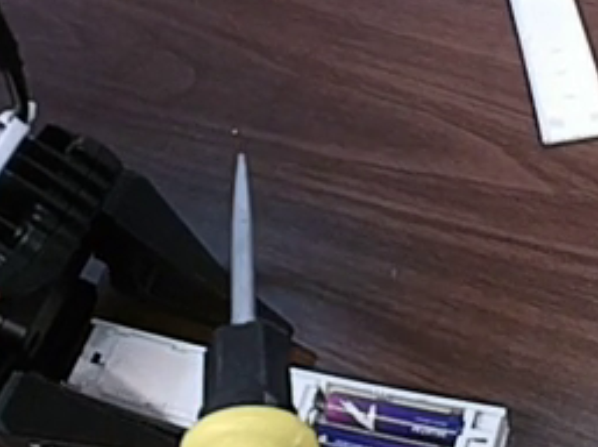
Question: How much more distant than pixel 371,341 is pixel 112,45?
Answer: 5.4 inches.

Question: distance camera pixel 582,261
Answer: 10.5 inches.

Question: How much distance separates the camera from pixel 50,334?
Answer: 10.4 inches.

Question: please estimate depth for pixel 140,399
Answer: 10.1 inches.

Question: Along the viewing direction, how far away is pixel 580,119?
Answer: 11.8 inches.

